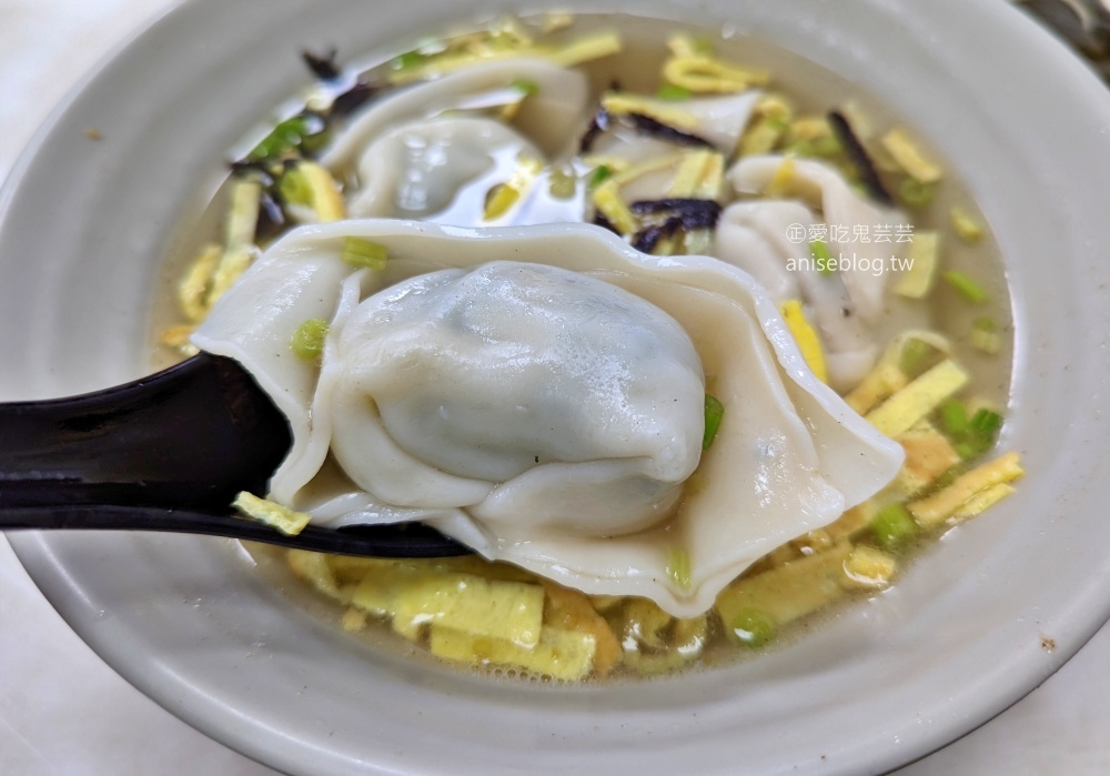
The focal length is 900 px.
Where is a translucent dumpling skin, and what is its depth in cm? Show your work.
Pixel: (548, 403)
Opposite edges: (204, 325), (887, 481)
Size in the image = sqrt((887 - 204)**2 + (481 - 325)**2) = 701 px
True size ~ 8.1 cm
Depth = focal length * true size / size in the image = 900 * 8.1 / 701 = 10.4 cm
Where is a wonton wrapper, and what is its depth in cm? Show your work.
Pixel: (726, 326)
Opposite edges: (210, 315), (887, 482)
Size in the image = sqrt((887 - 210)**2 + (482 - 315)**2) = 697 px
True size ~ 8.3 cm
Depth = focal length * true size / size in the image = 900 * 8.3 / 697 = 10.7 cm
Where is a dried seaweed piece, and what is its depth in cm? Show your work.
Pixel: (859, 159)
Opposite edges: (831, 111), (888, 207)
Size in the image = sqrt((888 - 831)**2 + (207 - 111)**2) = 112 px
True size ~ 1.8 cm
Depth = focal length * true size / size in the image = 900 * 1.8 / 112 = 14.5 cm
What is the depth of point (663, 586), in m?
0.105
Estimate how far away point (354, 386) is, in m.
0.100
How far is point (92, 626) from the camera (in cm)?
9.3
